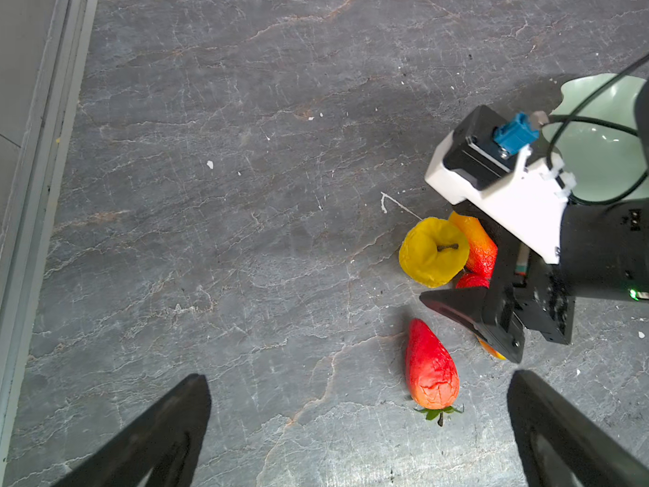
How wide is the strawberry at <430, 369> from the gripper's point of view?
=> about 46 mm
what depth is the strawberry at <430, 369> at
=> about 278 mm
